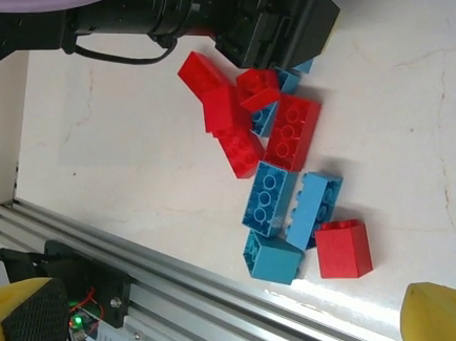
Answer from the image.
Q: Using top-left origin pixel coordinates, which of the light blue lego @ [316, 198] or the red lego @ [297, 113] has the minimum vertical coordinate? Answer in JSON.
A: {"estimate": "the red lego"}
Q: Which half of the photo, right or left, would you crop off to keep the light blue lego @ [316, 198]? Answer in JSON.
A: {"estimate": "left"}
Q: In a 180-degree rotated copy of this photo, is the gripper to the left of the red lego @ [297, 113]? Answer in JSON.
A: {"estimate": "no"}
